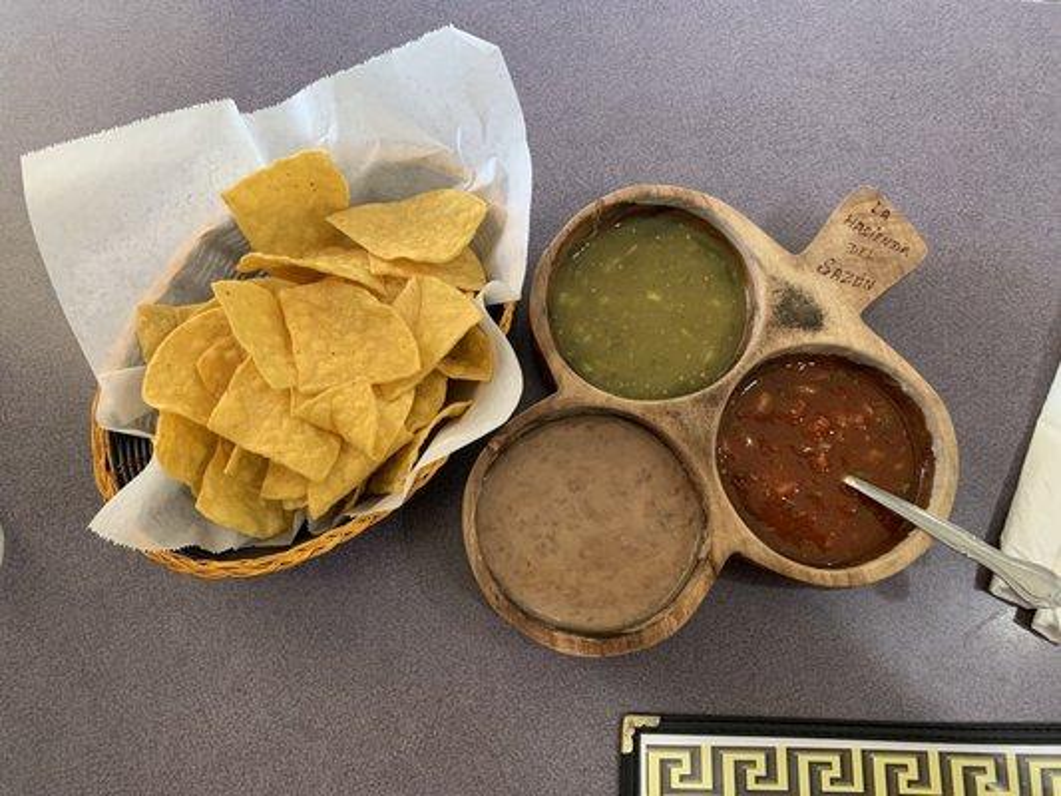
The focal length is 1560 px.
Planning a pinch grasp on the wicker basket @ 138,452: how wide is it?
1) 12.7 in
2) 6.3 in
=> 2)
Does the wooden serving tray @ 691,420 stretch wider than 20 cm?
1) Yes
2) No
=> 1)
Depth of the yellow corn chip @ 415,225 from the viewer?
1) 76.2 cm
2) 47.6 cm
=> 1)
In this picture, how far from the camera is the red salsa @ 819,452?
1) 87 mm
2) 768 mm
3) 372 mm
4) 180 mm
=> 2)
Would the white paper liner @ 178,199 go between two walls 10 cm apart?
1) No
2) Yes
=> 1)
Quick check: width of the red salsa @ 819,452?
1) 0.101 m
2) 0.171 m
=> 1)
